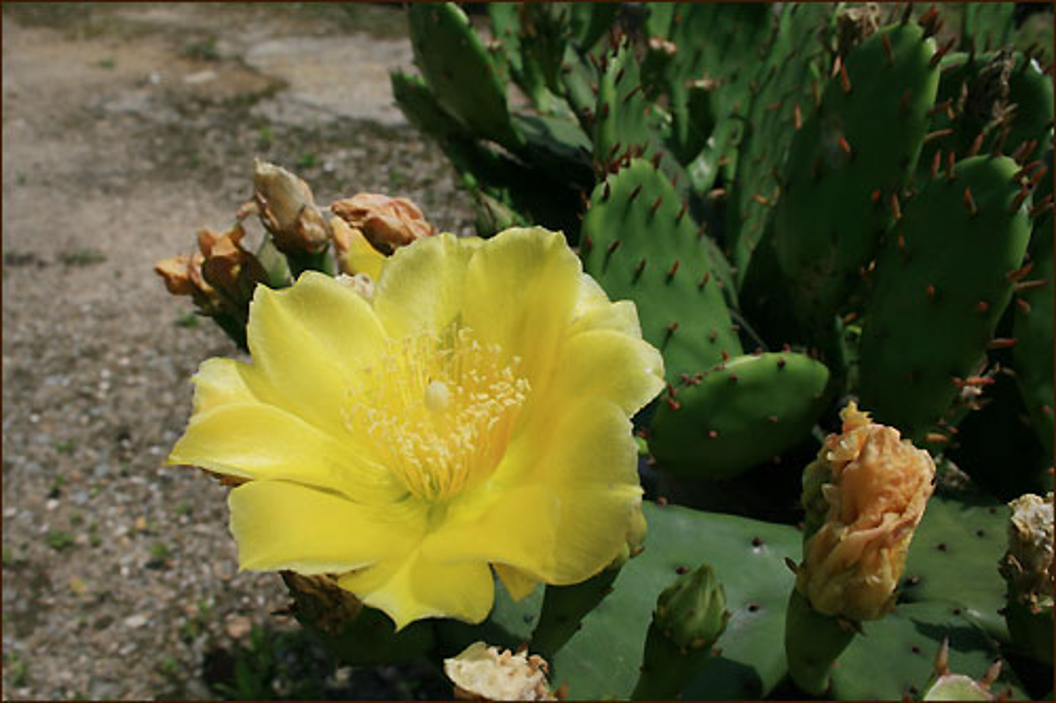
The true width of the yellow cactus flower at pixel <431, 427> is 8.7 centimeters.
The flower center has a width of 2.9 centimeters.
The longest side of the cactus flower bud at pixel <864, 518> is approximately 3.2 centimeters.
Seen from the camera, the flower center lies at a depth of 26.5 centimeters.
